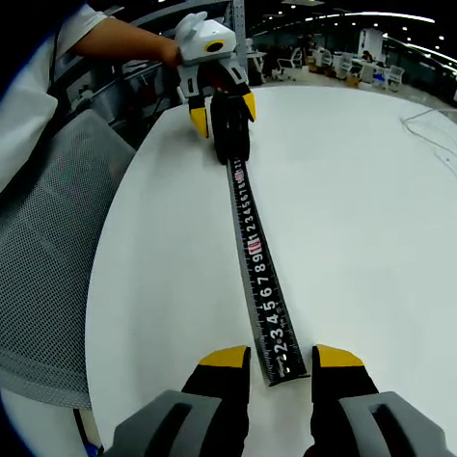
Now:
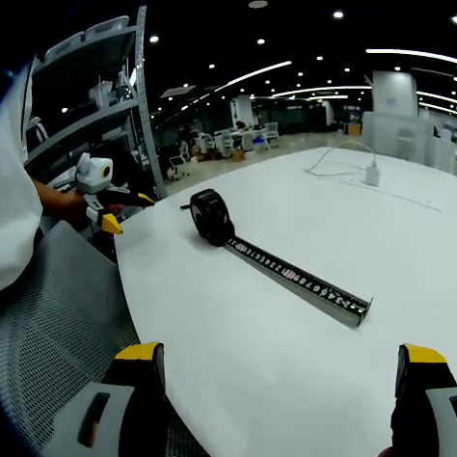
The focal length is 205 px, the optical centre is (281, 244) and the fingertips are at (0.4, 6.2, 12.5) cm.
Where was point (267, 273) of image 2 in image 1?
[236, 229]
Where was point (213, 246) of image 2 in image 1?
[219, 162]
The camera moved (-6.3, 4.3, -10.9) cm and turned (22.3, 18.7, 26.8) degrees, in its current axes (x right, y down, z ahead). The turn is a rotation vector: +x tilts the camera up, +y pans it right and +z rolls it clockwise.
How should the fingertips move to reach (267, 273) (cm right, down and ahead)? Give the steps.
Match in image 1: (236, 229)
Lens distortion: small
Without the rotation = (236, 229) rotated by (-22.3, -18.7, -26.8) degrees = (171, 359)
Disparity in x = 171 - 267 = -96 px
Pixels from centre = 171 - 281 = -110 px
Depth = (focal length * move right - pixels from centre * move ahead) / disparity = (205 * (-6.3) - (-110) * (-10.9)) / (-96) = (-1291.5 - 1199) / (-96) = -2490.5 / (-96) = 25.9 cm
Right of the camera = (x - centre x) * depth / focal length = (267 - 281) * 25.9 / 205 = -1.8 cm
Down from the camera = (y - centre y) * depth / focal length = (273 - 244) * 25.9 / 205 = 3.7 cm
From the fingertips = (right, down, depth) - fingertips = (-1.8, 3.7, 25.9) - (0.4, 6.2, 12.5) = (-2.2, -2.5, 13.4) cm
Would the fingertips close on that exact spot? no
